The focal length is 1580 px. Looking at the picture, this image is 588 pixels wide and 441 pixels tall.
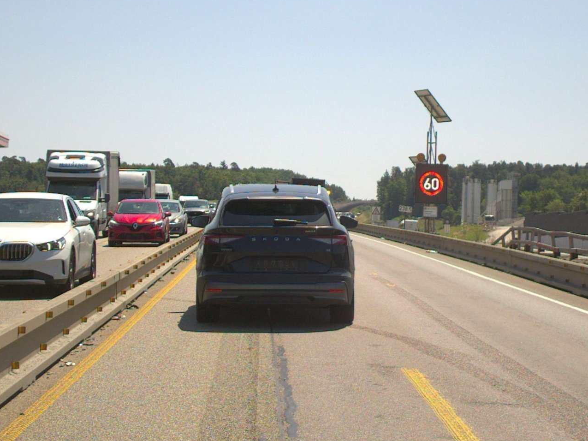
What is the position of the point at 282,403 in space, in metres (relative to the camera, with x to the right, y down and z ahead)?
(-0.08, 1.32, 11.51)

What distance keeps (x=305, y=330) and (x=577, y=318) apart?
4386mm

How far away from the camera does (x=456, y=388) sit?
12.5 m

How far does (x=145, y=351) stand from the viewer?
15.2 meters

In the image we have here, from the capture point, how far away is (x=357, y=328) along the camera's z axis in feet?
57.5

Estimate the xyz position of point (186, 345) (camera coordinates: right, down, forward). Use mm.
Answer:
(-1071, 1232, 15740)

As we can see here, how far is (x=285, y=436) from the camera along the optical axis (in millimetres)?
9838

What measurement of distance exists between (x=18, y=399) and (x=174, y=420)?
119 centimetres

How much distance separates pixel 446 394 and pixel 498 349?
3.64m

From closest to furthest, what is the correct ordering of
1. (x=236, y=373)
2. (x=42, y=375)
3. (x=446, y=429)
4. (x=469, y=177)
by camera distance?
(x=446, y=429) < (x=42, y=375) < (x=236, y=373) < (x=469, y=177)

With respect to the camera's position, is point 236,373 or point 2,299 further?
point 2,299

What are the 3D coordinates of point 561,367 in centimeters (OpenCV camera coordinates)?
(239, 131, 1415)

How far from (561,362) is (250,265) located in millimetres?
3812

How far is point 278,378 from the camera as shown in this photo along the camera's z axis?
1309 centimetres

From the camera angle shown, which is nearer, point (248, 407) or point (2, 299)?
point (248, 407)

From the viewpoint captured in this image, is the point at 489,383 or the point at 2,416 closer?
the point at 2,416

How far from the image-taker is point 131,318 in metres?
18.8

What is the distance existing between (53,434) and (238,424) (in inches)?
48.0

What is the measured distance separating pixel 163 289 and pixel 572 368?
1185cm

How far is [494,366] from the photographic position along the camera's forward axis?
14.1 m

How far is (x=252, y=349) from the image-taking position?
15312 mm

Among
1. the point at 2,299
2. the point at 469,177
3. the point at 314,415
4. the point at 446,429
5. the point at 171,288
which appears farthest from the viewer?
the point at 469,177

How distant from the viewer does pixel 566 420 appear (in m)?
10.9
